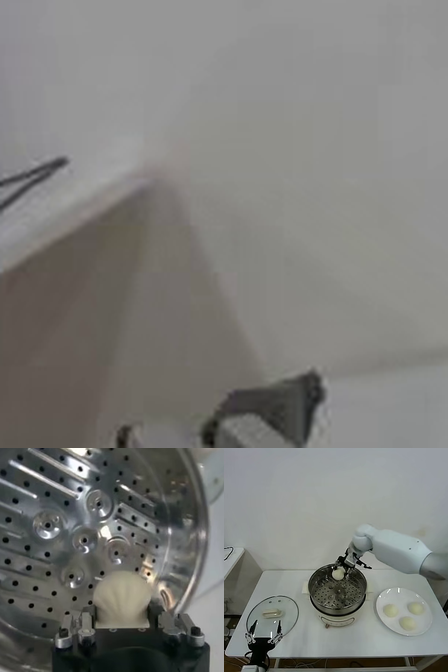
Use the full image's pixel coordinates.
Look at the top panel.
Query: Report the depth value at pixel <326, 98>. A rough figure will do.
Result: Approximately 75 cm.
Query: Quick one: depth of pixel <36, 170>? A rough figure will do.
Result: Approximately 84 cm.
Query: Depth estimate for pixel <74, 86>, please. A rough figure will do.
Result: Approximately 83 cm.
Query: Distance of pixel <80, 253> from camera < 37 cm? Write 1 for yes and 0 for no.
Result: 0
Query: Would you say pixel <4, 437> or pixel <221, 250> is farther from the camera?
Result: Pixel <4, 437>.
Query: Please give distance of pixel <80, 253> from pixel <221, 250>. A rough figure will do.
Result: Approximately 12 cm.
